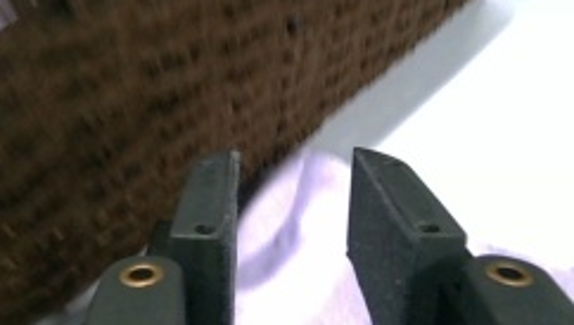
### What distance separates the point at (145, 200) from the camera in centimeters? Roughly is fine.
Close to 16 cm.

### the point at (392, 138) further from lens than the point at (404, 288)
Yes or no?
Yes.

### The point at (72, 231) from the point at (316, 91), distance in centimeters? Roughly is fine.
Straight line: 11 cm.

### From the camera's point of view, which is nearer: the point at (323, 174) or the point at (421, 214)?
The point at (421, 214), I think.

